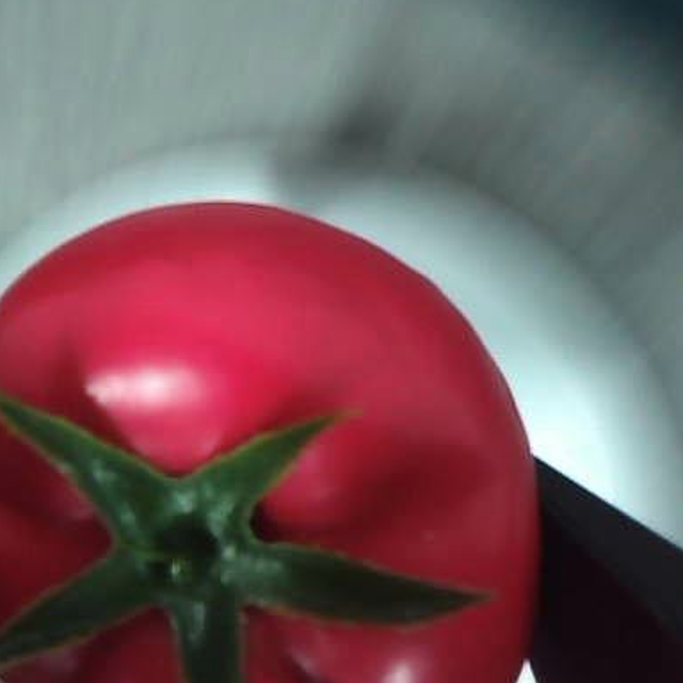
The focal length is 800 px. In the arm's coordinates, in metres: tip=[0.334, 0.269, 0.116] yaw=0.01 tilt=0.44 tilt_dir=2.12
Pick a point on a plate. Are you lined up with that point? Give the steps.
Plate: pixel (614, 361)
Spot straight below the gripper: (241, 464)
Offset right in the picture ≈ 0.070 m
Offset up in the picture ≈ 0.010 m
Picture right, in the arm's axes = (cos(yaw), sin(yaw)) = (cos(0.01), sin(0.01)) = (1.000, 0.010)
Picture up, in the arm's axes = (-sin(yaw), cos(yaw)) = (-0.010, 1.000)
Move = offset right * picture right + offset up * picture up = 0.070 * (1.000, 0.010) + 0.010 * (-0.010, 1.000) = (0.070, 0.011) m
New position = tip + move = (0.334, 0.269) + (0.070, 0.011) = (0.404, 0.280) m
Distance to move = sqrt(0.070^2 + 0.011^2) = 0.071 m
Lined up (within 0.02 m)? 0.071 >= 0.02, so no
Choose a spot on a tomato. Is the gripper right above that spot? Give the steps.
Tomato: pixel (239, 434)
Spot straight below the gripper: (241, 464)
Offset right in the picture ≈ 0.010 m
Offset up in the picture ≈ 0.015 m
Picture right, in the arm's axes = (cos(yaw), sin(yaw)) = (cos(0.01), sin(0.01)) = (1.000, 0.010)
Picture up, in the arm's axes = (-sin(yaw), cos(yaw)) = (-0.010, 1.000)
Move = offset right * picture right + offset up * picture up = 0.010 * (1.000, 0.010) + 0.015 * (-0.010, 1.000) = (0.010, 0.015) m
New position = tip + move = (0.334, 0.269) + (0.010, 0.015) = (0.344, 0.284) m
Distance to move = sqrt(0.010^2 + 0.015^2) = 0.018 m
Lined up (within 0.02 m)? 0.018 < 0.02, so yes
